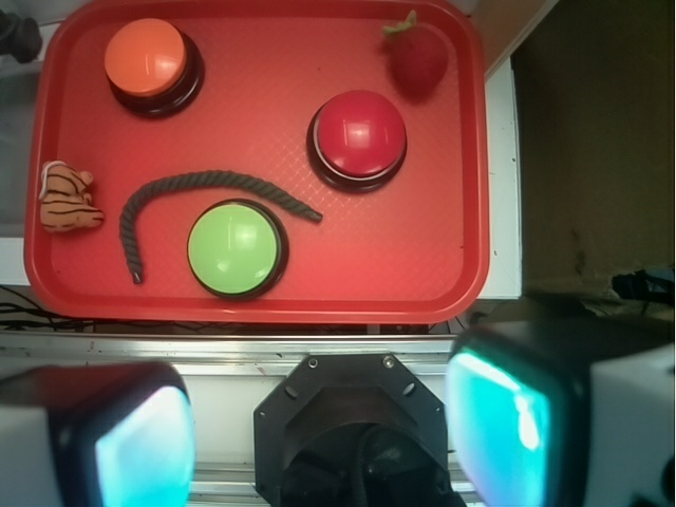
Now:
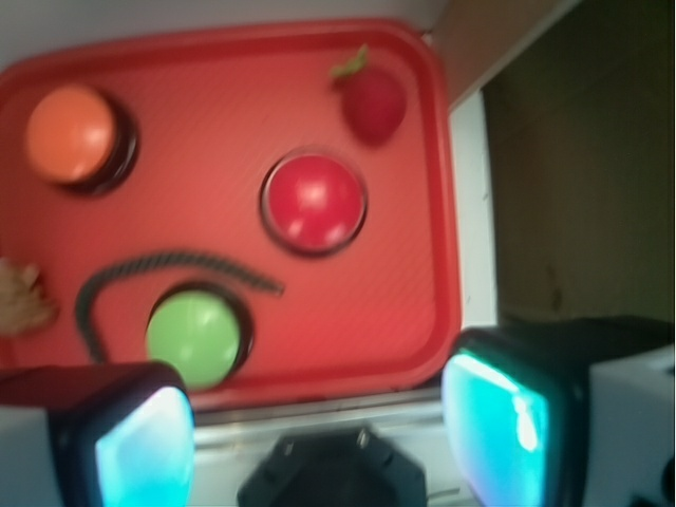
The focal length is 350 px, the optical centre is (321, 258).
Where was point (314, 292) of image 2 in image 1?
[348, 225]
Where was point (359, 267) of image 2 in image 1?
[393, 207]
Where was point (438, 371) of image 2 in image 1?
[462, 314]
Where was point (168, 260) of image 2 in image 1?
[217, 180]
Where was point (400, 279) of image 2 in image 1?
[431, 222]
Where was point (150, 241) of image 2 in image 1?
[202, 162]
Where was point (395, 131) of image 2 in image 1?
[435, 91]
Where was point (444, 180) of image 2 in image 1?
[477, 134]
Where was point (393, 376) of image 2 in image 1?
[418, 312]
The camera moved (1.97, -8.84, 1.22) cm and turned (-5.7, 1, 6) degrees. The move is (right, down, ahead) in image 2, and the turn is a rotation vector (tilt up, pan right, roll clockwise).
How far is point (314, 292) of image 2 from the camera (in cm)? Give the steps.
Match in image 1: (348, 225)
Lens distortion: small
Without the rotation = (348, 225) rotated by (5.7, -1, -6) degrees = (337, 187)
Shift in y = 187 − 292 = -105 px
Pixels from centre = 187 − 258 = -71 px
Depth = (focal length × move down − pixels from centre × move ahead) / shift = (350 × (-8.84) − (-71) × 1.22) / (-105) = (-3094 − (-86.62)) / (-105) = -3007.38 / (-105) = 28.6 cm
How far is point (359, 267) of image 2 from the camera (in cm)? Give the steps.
Match in image 1: (393, 207)
Lens distortion: small
Without the rotation = (393, 207) rotated by (5.7, -1, -6) degrees = (380, 164)
Shift in y = 164 − 267 = -103 px
Pixels from centre = 164 − 258 = -94 px
Depth = (focal length × move down − pixels from centre × move ahead) / shift = (350 × (-8.84) − (-94) × 1.22) / (-103) = (-3094 − (-114.68)) / (-103) = -2979.32 / (-103) = 28.9 cm
